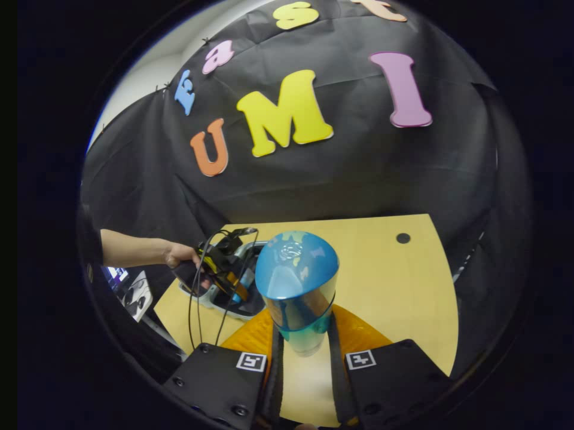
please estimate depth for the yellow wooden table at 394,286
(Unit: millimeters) 436 mm
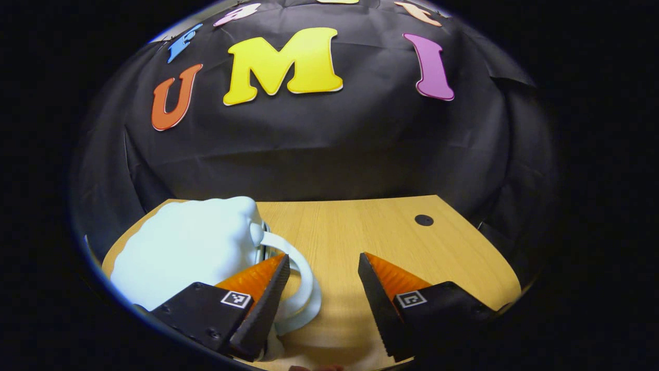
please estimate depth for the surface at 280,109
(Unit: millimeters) 365 mm
